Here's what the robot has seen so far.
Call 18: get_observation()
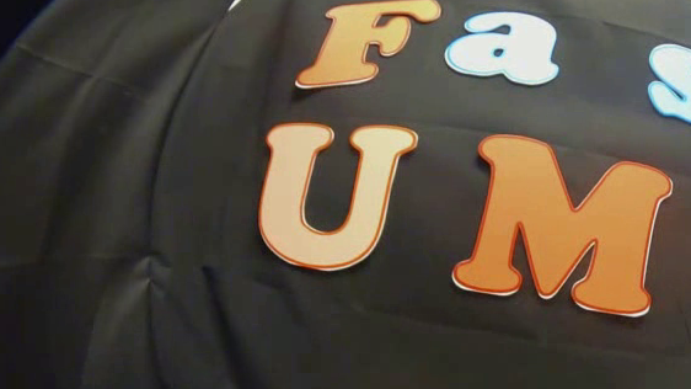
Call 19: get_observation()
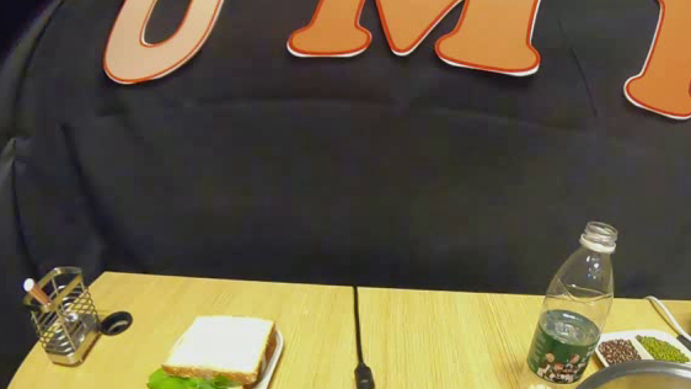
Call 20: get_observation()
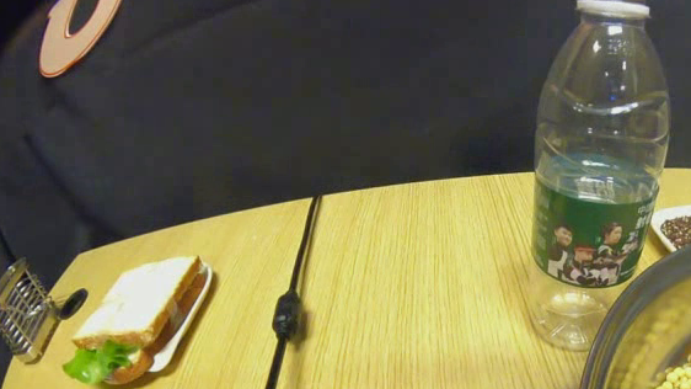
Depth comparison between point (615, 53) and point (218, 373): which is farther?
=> Point (218, 373)
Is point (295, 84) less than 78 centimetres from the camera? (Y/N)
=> Y
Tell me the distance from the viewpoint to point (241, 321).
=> Approximately 29.8 centimetres
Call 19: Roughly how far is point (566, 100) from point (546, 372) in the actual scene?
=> Approximately 42.0 centimetres
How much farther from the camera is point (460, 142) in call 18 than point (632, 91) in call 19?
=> 23.7 centimetres
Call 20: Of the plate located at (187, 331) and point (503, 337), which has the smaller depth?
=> Point (503, 337)
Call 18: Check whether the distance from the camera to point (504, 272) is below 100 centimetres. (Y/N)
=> Y
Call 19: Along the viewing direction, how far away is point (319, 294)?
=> Approximately 57.7 centimetres
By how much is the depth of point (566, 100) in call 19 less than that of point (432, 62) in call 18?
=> 26.9 centimetres
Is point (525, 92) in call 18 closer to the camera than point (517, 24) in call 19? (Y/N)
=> N
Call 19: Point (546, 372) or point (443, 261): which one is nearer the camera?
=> Point (546, 372)
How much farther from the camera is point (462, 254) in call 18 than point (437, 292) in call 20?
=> 36.3 centimetres
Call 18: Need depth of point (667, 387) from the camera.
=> Approximately 42.1 centimetres
